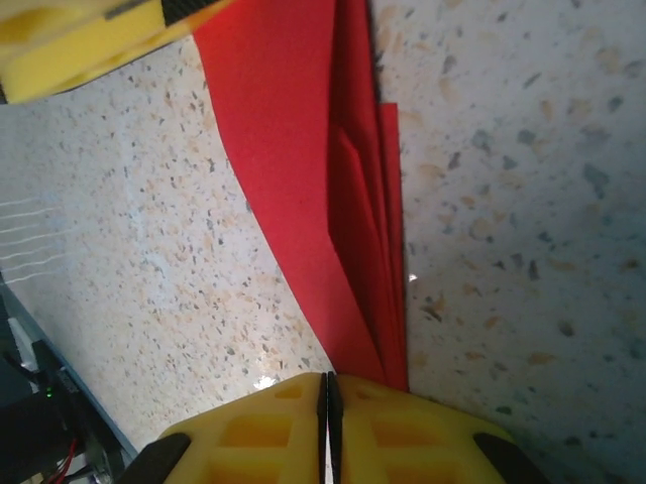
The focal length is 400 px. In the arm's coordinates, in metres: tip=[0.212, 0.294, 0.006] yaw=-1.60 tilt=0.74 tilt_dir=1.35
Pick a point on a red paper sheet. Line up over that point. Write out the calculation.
Red paper sheet: at (313, 148)
Spot straight below the gripper: (336, 388)
Gap right in the image ≈ -0.002 m
Gap up in the image ≈ 0.056 m
Image right, in the arm's axes = (cos(yaw), sin(yaw)) = (cos(-1.60), sin(-1.60)) = (-0.029, -1.000)
Image up, in the arm's axes = (-sin(yaw), cos(yaw)) = (1.000, -0.029)
Move = gap right × image right + gap up × image up = -0.002 × (-0.029, -1.000) + 0.056 × (1.000, -0.029) = (0.056, 0.000) m
New position = tip + move = (0.212, 0.294) + (0.056, 0.000) = (0.268, 0.294) m
Length of the move = √(0.056² + 0.000²) = 0.056 m
Lined up to begin with (within 0.02 m)? 0.056 ≥ 0.02, so no
